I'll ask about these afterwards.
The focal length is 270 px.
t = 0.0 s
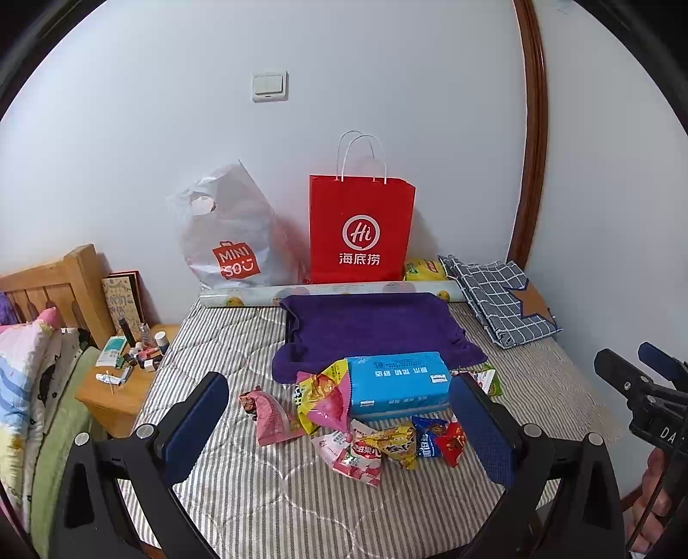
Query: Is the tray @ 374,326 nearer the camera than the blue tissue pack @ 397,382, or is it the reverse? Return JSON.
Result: {"value": "blue tissue pack"}
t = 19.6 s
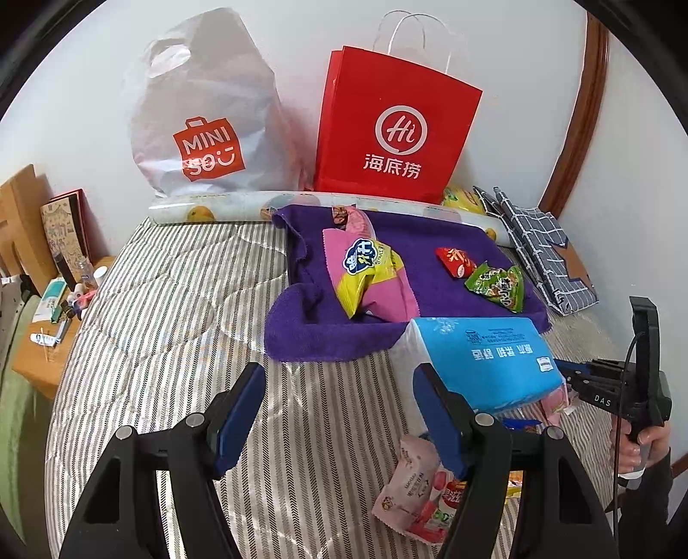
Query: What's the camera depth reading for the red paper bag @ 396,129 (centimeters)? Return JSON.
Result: {"value_cm": 33.6}
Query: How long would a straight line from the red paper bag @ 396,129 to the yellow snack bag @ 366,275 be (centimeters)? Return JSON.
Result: {"value_cm": 26.8}
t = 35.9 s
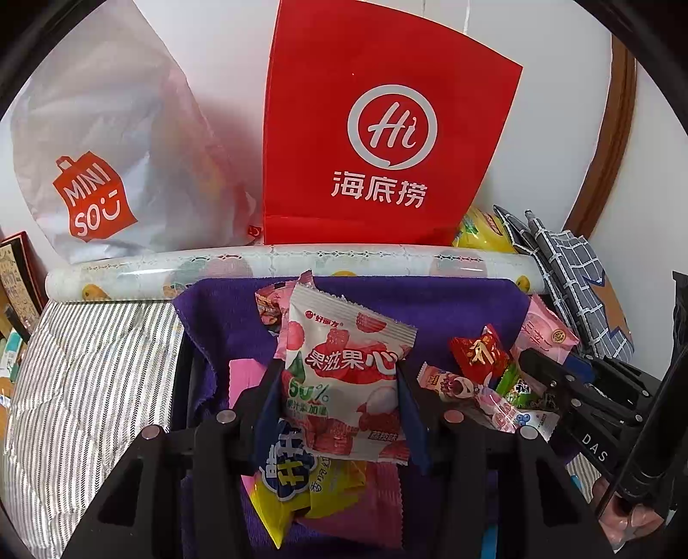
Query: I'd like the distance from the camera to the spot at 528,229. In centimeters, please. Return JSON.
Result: {"value_cm": 34.1}
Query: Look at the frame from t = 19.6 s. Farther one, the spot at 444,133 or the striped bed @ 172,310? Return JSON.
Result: {"value": "spot at 444,133"}
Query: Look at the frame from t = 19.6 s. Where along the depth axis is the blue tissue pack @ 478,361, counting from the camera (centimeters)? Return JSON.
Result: {"value_cm": 17.7}
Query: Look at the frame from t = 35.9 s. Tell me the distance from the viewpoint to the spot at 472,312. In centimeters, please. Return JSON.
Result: {"value_cm": 25.4}
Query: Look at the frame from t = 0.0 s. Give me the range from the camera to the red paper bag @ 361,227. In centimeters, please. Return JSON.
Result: {"value_cm": 57.3}
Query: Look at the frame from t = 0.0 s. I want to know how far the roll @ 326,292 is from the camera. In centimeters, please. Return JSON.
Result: {"value_cm": 57.7}
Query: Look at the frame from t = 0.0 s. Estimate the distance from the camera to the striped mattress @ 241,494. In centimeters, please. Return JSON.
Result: {"value_cm": 23.8}
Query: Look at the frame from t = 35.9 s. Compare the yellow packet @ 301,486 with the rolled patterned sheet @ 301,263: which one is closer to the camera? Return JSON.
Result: {"value": "yellow packet"}
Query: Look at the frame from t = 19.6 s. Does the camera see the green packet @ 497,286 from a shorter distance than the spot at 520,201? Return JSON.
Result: {"value": true}
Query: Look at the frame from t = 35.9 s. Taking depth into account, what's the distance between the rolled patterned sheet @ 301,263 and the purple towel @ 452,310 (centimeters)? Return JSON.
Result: {"value_cm": 15.5}
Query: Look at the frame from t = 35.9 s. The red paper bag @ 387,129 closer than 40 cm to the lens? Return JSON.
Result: {"value": true}
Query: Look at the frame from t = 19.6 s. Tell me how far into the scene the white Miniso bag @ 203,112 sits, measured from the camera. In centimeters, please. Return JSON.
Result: {"value_cm": 23.3}
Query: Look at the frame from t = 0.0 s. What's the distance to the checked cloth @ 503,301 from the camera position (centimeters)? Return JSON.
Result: {"value_cm": 59.2}
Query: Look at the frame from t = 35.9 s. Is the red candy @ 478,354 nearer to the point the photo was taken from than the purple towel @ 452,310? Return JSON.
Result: {"value": true}
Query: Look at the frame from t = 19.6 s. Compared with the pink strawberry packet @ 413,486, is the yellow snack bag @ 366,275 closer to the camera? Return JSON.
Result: {"value": false}
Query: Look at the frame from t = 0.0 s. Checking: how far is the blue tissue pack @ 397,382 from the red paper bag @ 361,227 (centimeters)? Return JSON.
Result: {"value_cm": 35.8}
